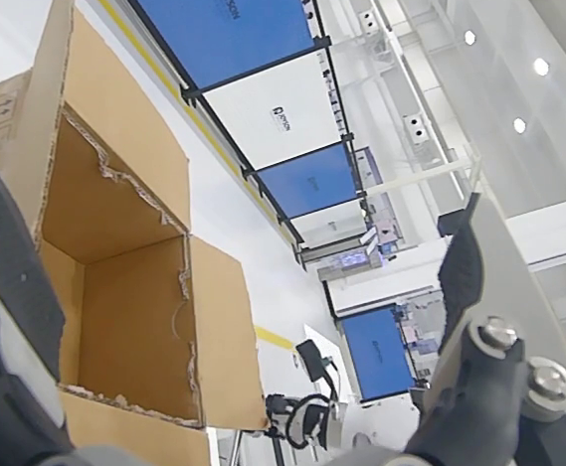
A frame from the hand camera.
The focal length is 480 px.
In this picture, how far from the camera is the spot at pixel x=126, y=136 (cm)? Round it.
Around 49 centimetres
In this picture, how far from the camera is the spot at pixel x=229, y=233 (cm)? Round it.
Around 357 centimetres
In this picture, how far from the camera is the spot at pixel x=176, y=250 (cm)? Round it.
Around 60 centimetres
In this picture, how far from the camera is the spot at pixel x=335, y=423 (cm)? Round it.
Around 71 centimetres
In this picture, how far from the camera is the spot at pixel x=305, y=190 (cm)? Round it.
Around 493 centimetres
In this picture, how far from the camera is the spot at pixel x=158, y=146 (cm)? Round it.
Around 57 centimetres
